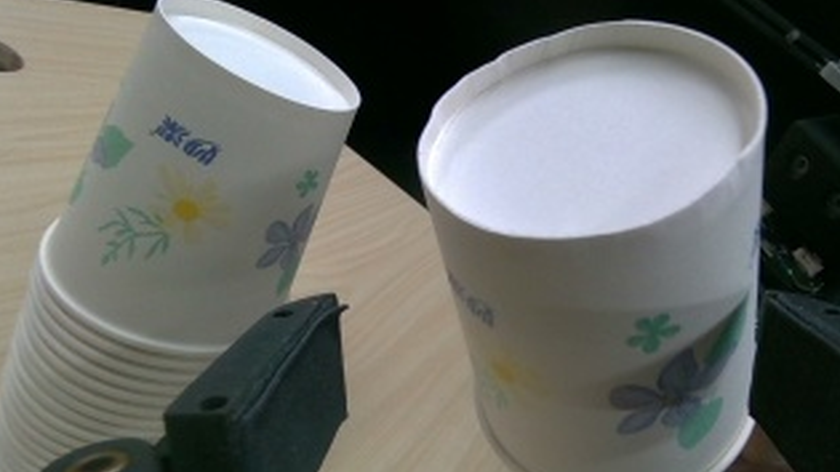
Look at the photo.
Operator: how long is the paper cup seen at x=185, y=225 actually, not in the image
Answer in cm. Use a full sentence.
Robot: In real life, the paper cup seen at x=185, y=225 is about 9.9 centimeters long.
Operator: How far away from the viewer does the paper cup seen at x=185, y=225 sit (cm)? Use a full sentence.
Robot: The paper cup seen at x=185, y=225 lies at roughly 14.6 centimeters from the camera.
